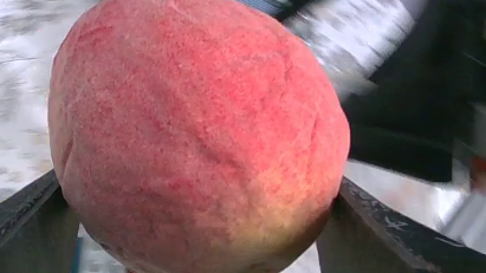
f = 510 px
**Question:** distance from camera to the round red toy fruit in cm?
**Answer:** about 10.1 centimetres

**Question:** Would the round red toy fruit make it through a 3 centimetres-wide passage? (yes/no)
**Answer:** no

